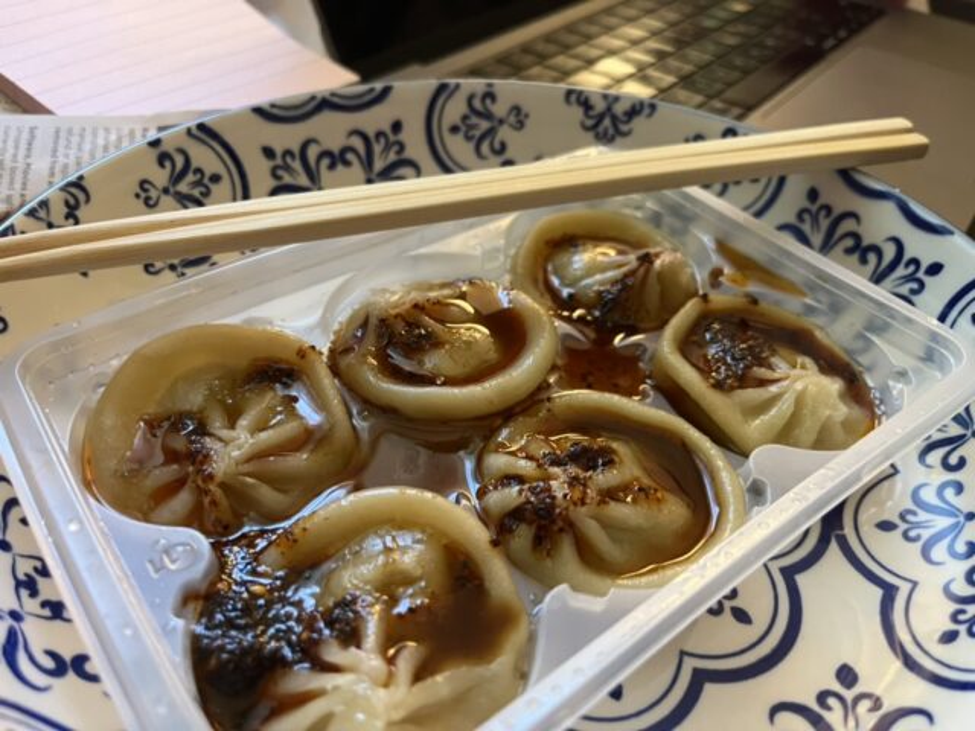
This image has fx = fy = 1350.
Q1. Confirm or deny: the soup dumpling @ 218,428 is wider than 20mm. (Y/N)
A1. Y

Q2. Give the depth of the soup dumpling @ 218,428 relative to the camera.
A2. Roughly 270mm

